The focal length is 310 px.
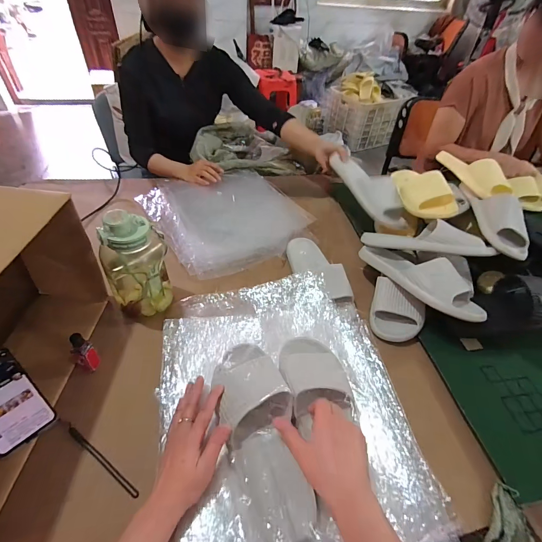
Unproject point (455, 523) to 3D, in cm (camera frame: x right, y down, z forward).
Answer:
(24.3, 33.2, 41.3)

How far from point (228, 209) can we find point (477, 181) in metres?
0.636

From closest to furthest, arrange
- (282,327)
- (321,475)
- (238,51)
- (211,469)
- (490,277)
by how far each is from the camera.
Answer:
(321,475) → (211,469) → (282,327) → (490,277) → (238,51)

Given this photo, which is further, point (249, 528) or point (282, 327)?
point (282, 327)

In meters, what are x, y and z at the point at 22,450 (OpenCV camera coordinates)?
(-0.343, 0.248, 0.430)

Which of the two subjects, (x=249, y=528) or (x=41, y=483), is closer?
(x=249, y=528)

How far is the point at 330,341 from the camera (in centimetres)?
58.5

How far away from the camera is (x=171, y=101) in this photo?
1.005 metres

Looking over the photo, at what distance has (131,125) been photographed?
1016 millimetres

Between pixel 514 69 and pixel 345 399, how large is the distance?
1258mm

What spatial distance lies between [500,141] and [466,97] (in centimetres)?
20.6

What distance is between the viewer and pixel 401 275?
64.0cm

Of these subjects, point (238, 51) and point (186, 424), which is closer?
point (186, 424)

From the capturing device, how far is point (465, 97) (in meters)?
1.104

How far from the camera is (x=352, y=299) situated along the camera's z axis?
2.212ft

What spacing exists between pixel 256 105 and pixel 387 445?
1053 mm

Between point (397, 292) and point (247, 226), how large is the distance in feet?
1.366

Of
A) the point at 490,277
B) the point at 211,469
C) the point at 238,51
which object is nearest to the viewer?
the point at 211,469

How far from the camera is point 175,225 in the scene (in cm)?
81.6

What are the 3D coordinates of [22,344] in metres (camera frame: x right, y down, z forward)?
(-0.422, 0.124, 0.527)

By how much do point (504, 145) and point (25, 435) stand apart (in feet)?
5.105

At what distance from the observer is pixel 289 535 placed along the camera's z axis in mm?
387

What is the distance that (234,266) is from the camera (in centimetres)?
70.8
